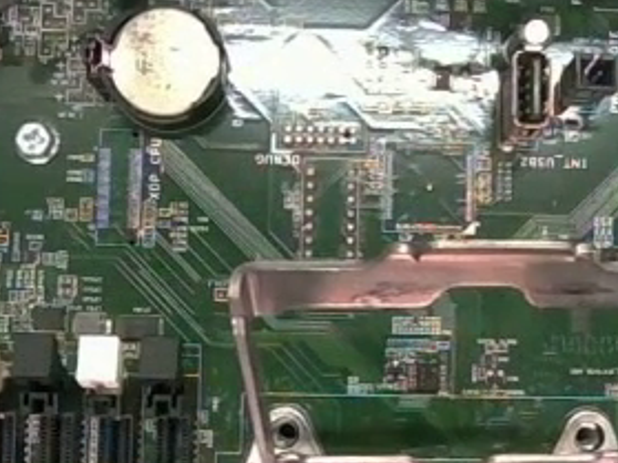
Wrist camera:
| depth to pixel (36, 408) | 0.156 metres |
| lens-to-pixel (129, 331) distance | 0.162 metres |
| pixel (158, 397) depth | 0.151 metres |
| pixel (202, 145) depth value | 0.168 metres |
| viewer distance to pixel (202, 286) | 0.164 metres |
